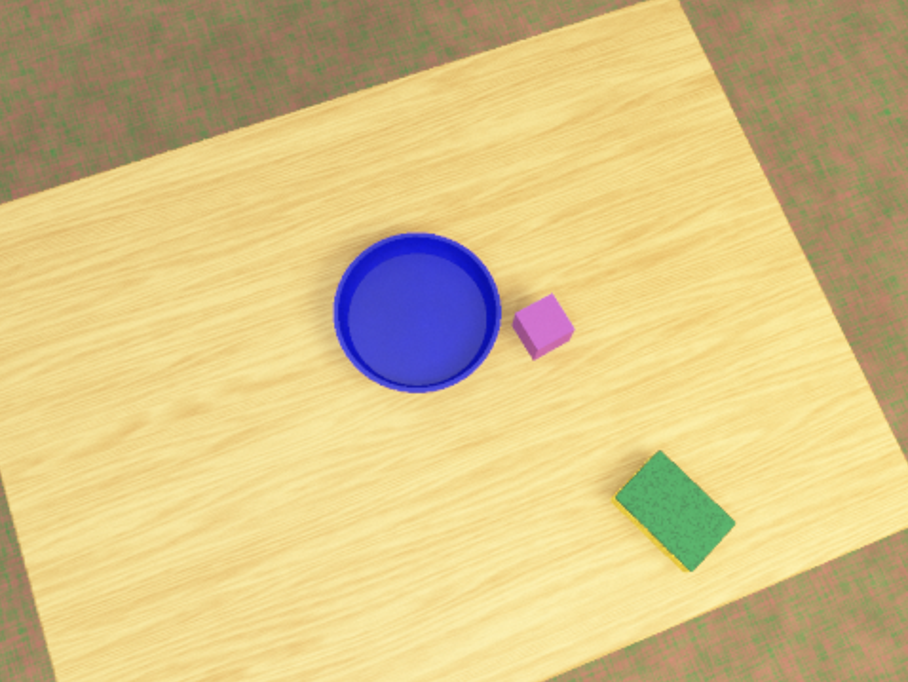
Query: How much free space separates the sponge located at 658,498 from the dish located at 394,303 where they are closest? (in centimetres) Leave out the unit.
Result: 15.9
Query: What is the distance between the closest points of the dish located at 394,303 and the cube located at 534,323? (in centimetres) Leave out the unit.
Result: 1.2
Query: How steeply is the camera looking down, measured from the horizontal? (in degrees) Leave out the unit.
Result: 74
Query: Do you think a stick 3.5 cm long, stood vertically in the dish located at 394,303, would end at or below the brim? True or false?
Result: false
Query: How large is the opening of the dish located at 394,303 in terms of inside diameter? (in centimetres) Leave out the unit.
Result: 13.8
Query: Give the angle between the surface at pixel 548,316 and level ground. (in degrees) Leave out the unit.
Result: 0
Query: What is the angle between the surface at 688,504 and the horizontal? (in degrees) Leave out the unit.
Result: 0
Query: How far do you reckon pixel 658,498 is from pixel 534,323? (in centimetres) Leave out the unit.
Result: 18.2
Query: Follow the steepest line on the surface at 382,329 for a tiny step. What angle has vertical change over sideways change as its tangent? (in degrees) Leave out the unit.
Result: 0
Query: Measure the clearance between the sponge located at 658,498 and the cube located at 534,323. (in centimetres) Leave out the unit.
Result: 12.5
